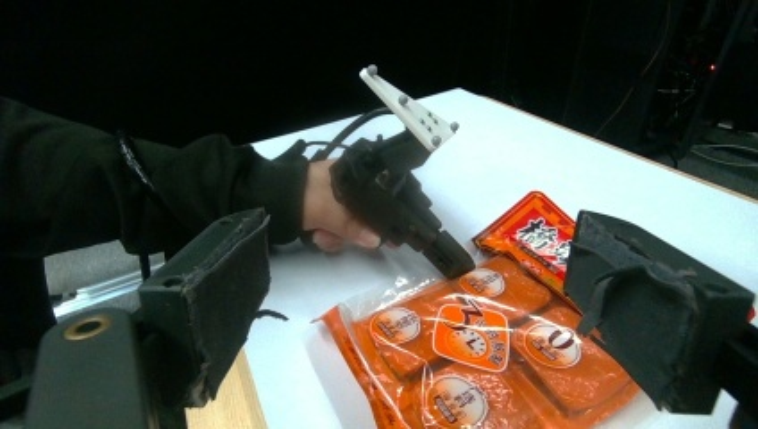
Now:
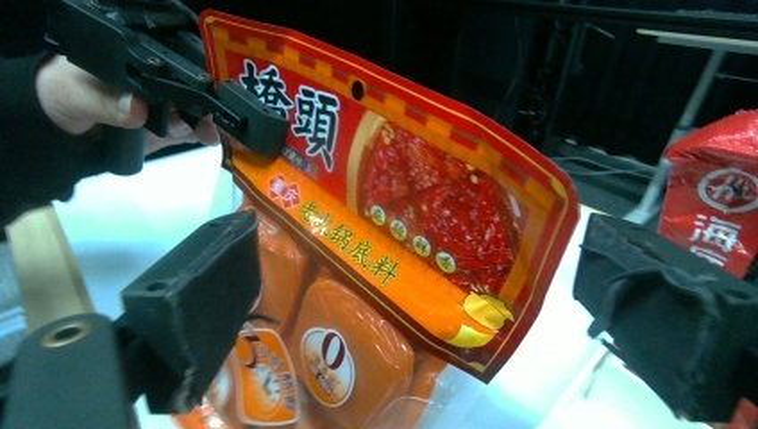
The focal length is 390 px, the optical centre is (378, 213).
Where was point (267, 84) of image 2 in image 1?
moved
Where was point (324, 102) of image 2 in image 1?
moved
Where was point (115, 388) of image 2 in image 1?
on the gripper
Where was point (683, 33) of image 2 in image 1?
out of view
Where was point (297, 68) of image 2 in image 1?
moved
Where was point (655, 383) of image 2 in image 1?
on the gripper
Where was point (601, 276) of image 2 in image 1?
on the gripper
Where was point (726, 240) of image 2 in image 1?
out of view
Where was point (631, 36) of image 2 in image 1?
out of view
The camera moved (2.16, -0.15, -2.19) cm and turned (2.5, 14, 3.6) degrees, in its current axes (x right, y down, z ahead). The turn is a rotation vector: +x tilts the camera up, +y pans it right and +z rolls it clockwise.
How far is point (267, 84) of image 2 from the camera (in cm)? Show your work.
In image 1: it moved, so can't triangulate
Depth by eye ≈ 18.3 cm
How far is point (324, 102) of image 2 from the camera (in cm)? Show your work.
In image 1: it moved, so can't triangulate
Depth by eye ≈ 16.8 cm
